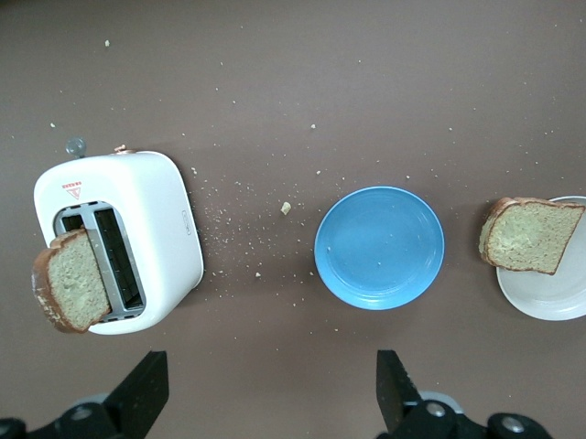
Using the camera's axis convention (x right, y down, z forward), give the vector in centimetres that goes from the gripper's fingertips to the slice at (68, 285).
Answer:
(-23.6, 0.5, 21.7)
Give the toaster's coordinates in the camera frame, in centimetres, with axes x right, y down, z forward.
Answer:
(-19.6, -3.2, 40.8)
